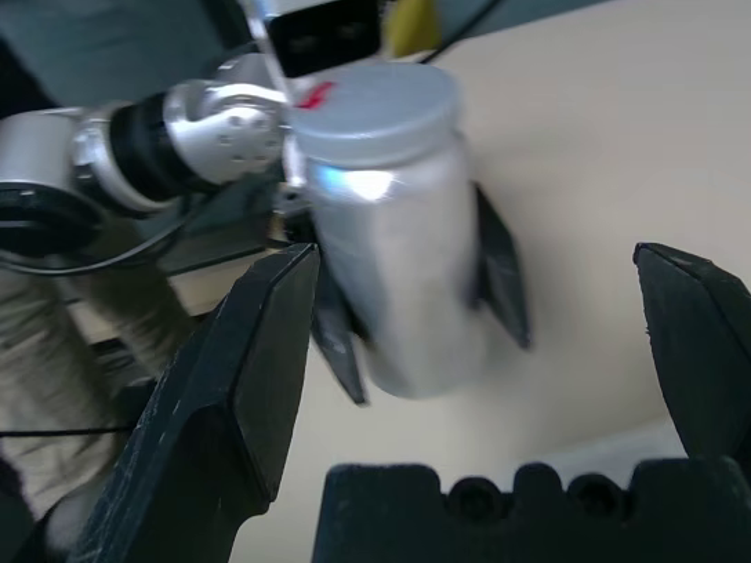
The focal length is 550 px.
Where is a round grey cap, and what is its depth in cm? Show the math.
Pixel: (381, 113)
Edge pixels: (294, 115), (457, 115)
Apparent span = 457 - 294 = 163 px
Physical span ~ 4.9 cm
Distance from the camera = focal length * physical span / apparent span = 550 * 4.9 / 163 = 16.5 cm
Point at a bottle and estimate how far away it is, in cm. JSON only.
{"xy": [391, 193], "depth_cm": 16.0}
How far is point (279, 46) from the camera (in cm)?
19.1
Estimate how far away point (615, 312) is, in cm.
34.4
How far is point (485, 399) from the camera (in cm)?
32.0
